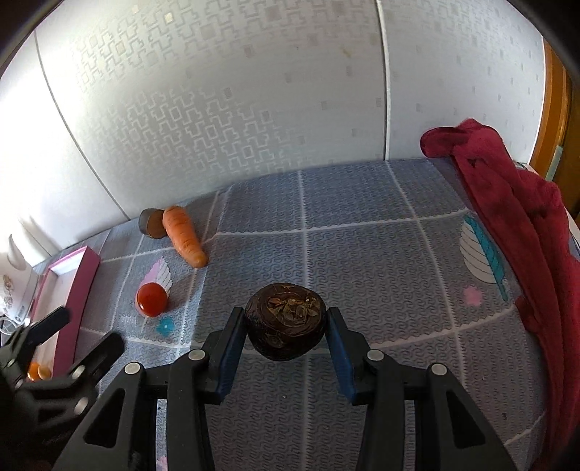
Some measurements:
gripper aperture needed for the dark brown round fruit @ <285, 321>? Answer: around 0.040 meters
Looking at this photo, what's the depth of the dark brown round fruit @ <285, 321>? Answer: around 0.101 meters
